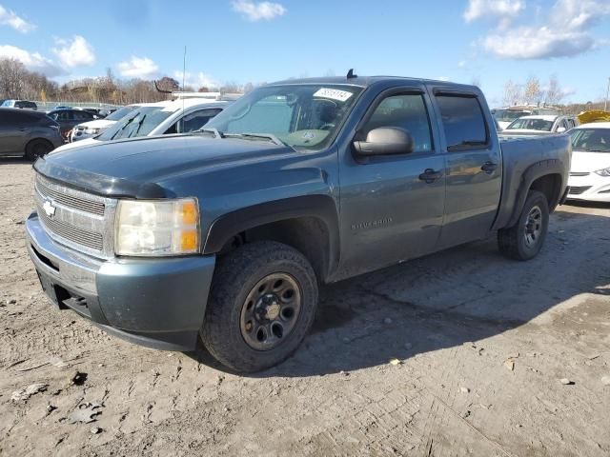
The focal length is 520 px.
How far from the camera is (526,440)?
2807 millimetres

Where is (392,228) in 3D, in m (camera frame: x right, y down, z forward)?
(0.67, 0.00, 3.98)

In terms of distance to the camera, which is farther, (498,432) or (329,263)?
(329,263)

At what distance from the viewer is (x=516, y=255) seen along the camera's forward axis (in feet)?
19.5

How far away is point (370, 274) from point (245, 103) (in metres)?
2.12

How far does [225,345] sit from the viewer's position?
3105 millimetres

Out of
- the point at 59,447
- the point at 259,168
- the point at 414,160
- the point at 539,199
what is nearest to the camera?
the point at 59,447

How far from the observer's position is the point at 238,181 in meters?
3.02

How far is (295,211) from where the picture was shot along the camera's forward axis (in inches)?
128

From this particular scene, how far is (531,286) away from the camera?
5.23 meters

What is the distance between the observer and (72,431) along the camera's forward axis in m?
2.72

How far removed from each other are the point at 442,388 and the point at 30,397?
2483mm

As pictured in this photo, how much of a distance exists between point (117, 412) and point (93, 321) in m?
0.54

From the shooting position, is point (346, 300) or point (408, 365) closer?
point (408, 365)

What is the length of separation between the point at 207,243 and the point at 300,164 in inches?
34.2

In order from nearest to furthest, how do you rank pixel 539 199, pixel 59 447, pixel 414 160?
1. pixel 59 447
2. pixel 414 160
3. pixel 539 199

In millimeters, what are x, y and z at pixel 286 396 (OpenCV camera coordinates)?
(-113, 1020, 3127)

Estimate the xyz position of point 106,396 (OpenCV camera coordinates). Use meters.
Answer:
(-1.18, 0.99, 3.05)

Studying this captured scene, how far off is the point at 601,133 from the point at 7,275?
10.9m

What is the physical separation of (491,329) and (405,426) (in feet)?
5.31

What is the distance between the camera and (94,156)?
3.28 meters

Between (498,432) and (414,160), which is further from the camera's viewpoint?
(414,160)

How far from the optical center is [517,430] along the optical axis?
2877 mm
